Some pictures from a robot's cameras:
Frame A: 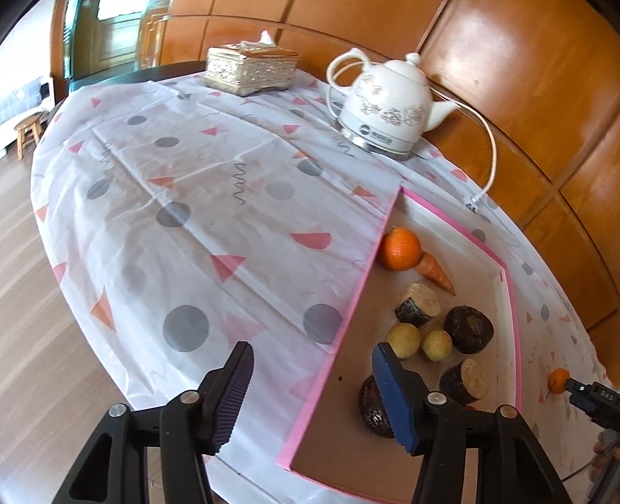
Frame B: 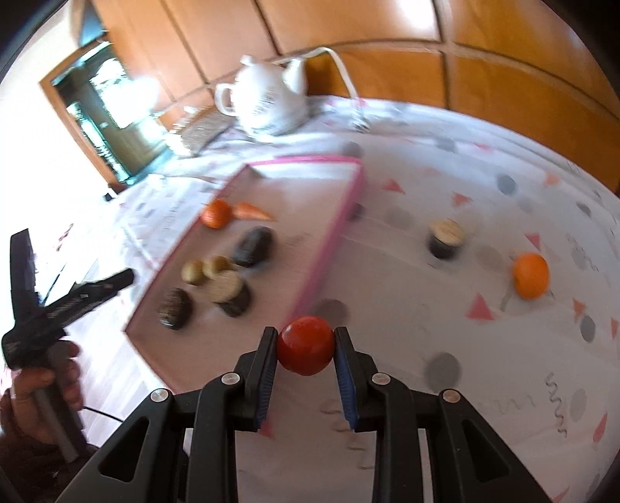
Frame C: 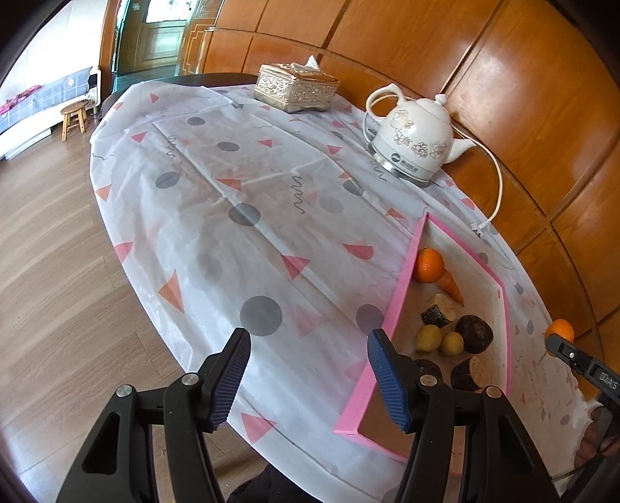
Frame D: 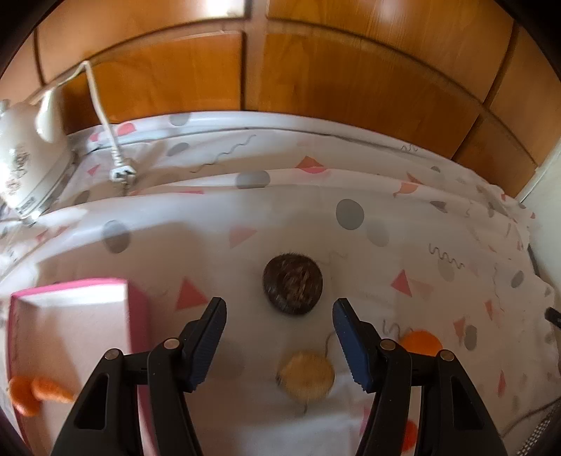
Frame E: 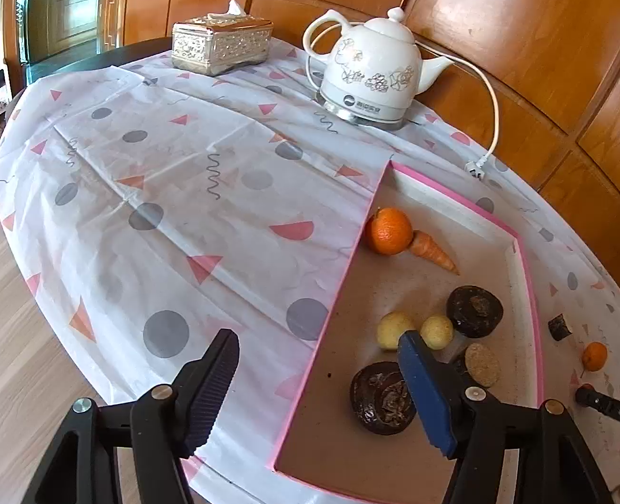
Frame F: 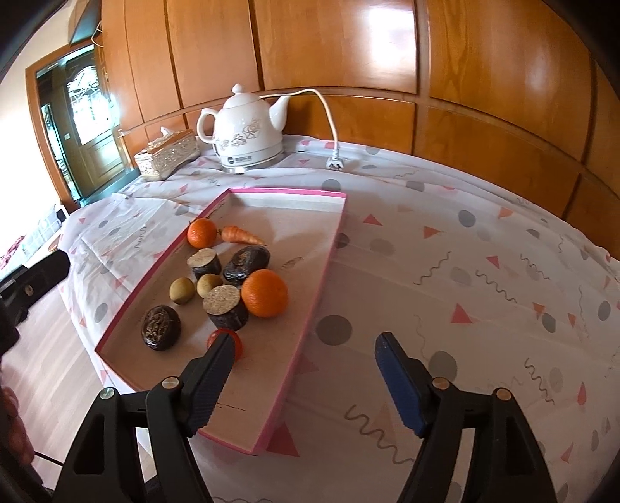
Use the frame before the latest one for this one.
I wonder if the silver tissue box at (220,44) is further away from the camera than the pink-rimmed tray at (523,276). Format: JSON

{"result": true}

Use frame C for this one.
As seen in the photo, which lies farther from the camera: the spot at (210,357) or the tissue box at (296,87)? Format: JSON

{"result": "tissue box at (296,87)"}

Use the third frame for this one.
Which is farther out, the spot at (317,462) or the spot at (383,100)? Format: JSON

{"result": "spot at (383,100)"}

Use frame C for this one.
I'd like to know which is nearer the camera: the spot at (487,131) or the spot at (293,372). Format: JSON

{"result": "spot at (293,372)"}

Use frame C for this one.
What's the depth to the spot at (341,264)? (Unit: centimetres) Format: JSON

{"result_cm": 22.6}

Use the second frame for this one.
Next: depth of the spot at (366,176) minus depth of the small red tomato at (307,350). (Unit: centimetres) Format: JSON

{"result_cm": 17.6}

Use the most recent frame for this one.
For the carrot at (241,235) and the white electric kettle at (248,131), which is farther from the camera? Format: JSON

{"result": "white electric kettle"}

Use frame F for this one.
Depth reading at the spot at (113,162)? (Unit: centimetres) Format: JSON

{"result_cm": 270.1}

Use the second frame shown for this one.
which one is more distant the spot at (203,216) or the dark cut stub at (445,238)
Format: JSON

{"result": "spot at (203,216)"}

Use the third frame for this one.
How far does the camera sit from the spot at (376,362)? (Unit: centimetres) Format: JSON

{"result_cm": 10.1}

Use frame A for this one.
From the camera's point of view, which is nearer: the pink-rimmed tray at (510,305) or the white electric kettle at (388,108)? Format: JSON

{"result": "pink-rimmed tray"}

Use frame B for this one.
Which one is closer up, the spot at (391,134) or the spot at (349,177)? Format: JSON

{"result": "spot at (349,177)"}

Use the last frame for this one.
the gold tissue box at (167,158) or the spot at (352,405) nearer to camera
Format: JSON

{"result": "spot at (352,405)"}

